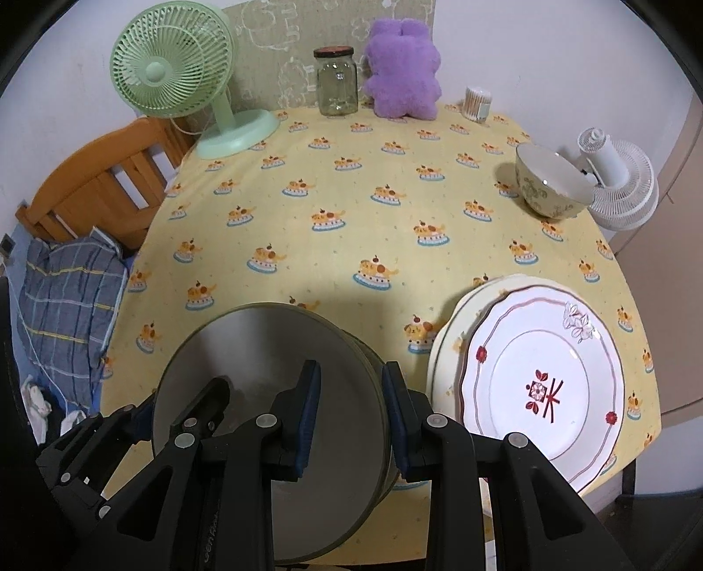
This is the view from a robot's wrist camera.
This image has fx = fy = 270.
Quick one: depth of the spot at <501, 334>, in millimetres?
about 182 mm
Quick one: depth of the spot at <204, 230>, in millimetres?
about 304 mm
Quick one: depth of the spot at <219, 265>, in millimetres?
about 278 mm
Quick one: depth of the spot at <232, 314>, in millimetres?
about 136 mm
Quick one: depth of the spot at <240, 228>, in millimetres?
about 301 mm
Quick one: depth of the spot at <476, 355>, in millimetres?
about 170 mm
